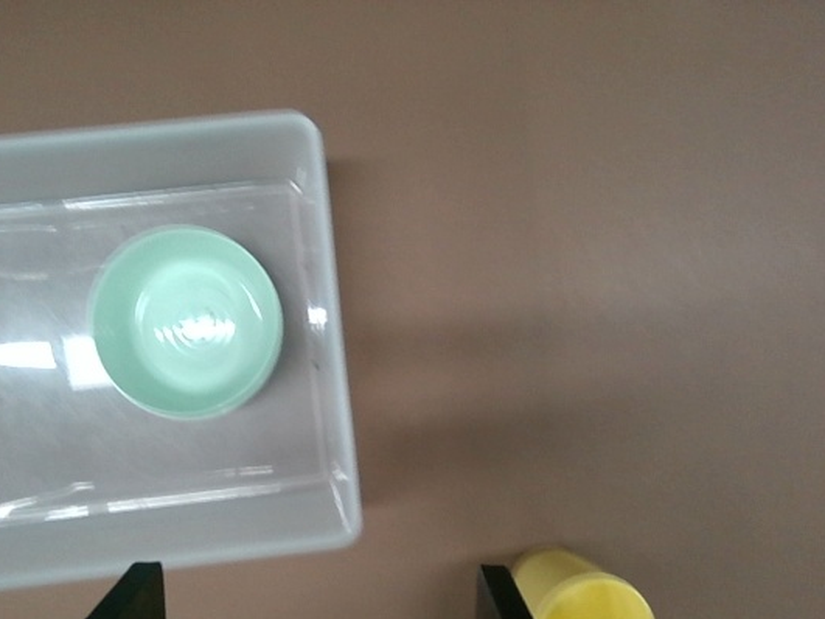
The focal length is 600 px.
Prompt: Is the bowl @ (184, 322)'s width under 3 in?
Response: no

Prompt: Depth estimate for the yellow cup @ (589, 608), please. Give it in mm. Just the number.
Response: 409

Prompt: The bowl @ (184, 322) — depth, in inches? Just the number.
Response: 16.6

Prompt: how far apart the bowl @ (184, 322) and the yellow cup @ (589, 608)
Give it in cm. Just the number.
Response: 34.2

